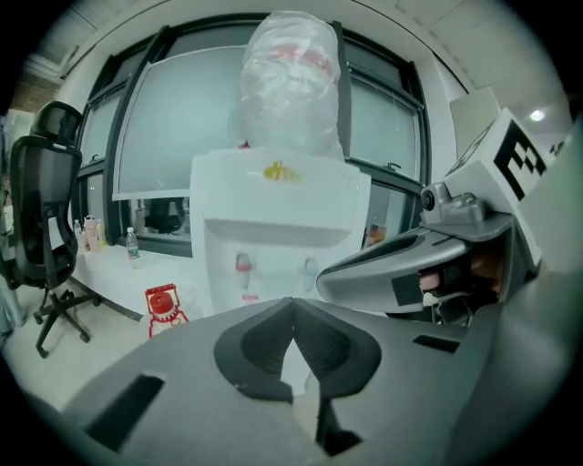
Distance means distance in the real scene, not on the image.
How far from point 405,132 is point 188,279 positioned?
5.945 feet

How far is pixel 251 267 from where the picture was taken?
0.250 metres

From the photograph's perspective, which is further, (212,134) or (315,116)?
(212,134)

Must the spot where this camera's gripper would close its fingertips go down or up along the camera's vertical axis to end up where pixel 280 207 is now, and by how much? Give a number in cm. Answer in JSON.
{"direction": "up", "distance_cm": 8.9}

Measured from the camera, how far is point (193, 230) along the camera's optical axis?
192 millimetres

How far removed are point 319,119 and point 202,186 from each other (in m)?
0.255

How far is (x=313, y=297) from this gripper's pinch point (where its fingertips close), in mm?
194

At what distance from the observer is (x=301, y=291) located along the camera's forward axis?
0.897ft

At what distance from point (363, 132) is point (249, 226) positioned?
1.030 meters

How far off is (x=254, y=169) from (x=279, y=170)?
35 mm

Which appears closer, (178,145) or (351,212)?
(351,212)

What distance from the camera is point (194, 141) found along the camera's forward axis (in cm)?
65.0

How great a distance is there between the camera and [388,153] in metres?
0.824

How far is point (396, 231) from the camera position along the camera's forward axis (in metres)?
1.202

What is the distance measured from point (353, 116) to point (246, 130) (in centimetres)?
91.7

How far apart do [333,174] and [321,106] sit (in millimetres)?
170

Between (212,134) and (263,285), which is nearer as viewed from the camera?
(263,285)

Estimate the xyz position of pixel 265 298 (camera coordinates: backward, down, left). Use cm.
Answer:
(-26.9, 14.0, 5.6)

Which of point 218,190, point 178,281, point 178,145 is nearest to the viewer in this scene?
point 218,190

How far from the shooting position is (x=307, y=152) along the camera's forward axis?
0.866 feet

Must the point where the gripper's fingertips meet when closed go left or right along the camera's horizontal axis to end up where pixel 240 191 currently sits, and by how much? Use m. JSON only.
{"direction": "left", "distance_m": 0.081}

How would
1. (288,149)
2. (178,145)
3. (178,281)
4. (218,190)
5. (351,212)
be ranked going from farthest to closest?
(178,145), (178,281), (288,149), (351,212), (218,190)

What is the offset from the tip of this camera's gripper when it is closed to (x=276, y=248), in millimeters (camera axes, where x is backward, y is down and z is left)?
(-136, -24, 36)

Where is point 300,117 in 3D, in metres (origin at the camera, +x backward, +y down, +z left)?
(-0.218, -0.218, -0.015)

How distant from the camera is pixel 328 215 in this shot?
0.678ft

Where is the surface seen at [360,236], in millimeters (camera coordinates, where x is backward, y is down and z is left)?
(-230, 8, -121)

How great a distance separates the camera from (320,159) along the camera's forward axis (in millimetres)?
189
